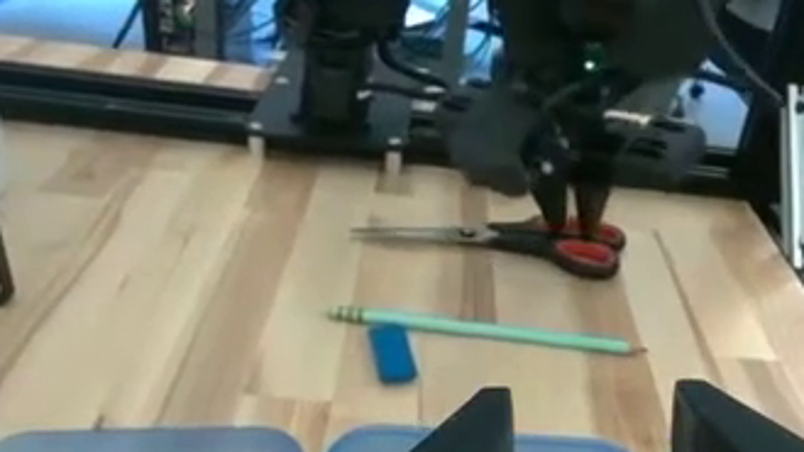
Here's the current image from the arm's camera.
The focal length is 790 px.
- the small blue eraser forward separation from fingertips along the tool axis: 12.2 in
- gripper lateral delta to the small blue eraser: Left: 3.3 in
